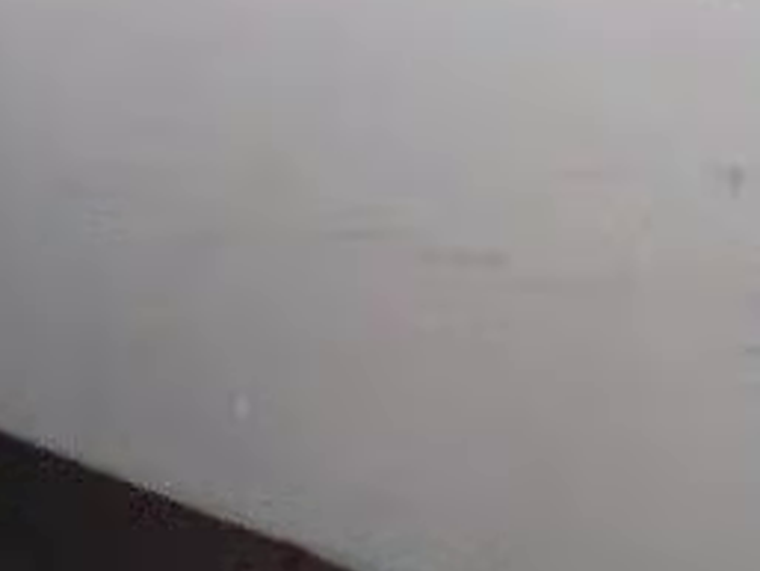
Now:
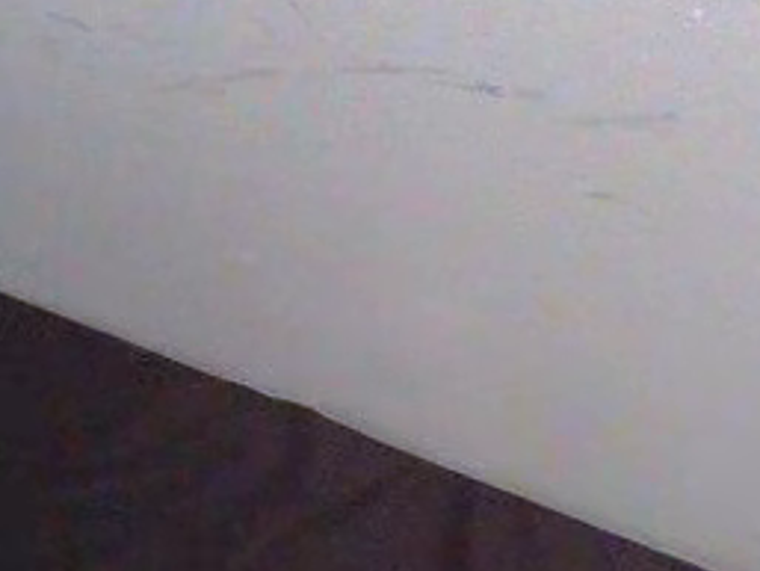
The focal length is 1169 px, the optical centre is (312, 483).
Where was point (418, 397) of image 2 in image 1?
[405, 538]
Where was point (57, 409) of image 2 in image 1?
[59, 551]
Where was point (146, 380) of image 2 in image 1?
[144, 521]
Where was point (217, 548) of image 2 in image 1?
out of view
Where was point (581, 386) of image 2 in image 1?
[557, 529]
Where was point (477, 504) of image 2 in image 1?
out of view
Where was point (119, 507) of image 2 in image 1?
out of view
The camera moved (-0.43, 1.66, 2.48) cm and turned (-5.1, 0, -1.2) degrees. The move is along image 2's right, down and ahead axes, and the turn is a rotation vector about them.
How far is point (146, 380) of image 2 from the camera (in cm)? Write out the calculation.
In image 1: (144, 521)
Lens distortion: small
Corrected for the turn = (144, 521) rotated by (5.1, 0, 1.2) degrees = (144, 413)
Parallax in y = 413 - 380 = 33 px
Pixels from centre = 413 - 483 = -70 px
Depth = (focal length * move down - pixels from centre * move ahead) / parallax = (1169 * 1.66 - (-70) * 2.48) / 33 = (1940.54 - (-173.6)) / 33 = 2114.14 / 33 = 64.1 cm
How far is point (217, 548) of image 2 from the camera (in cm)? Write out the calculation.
In image 1: out of view, so can't triangulate
Depth by eye ≈ 50.3 cm
